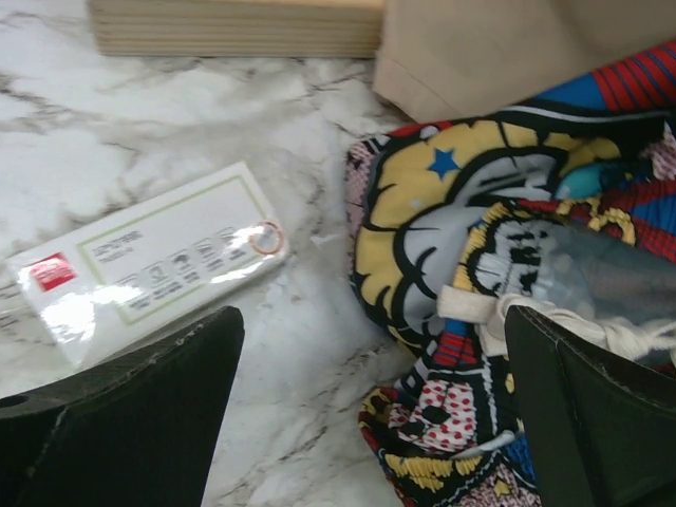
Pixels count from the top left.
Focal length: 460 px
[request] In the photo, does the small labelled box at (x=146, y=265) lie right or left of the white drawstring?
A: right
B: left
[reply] B: left
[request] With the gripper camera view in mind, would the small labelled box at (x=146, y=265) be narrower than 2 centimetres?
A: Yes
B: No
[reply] B: No
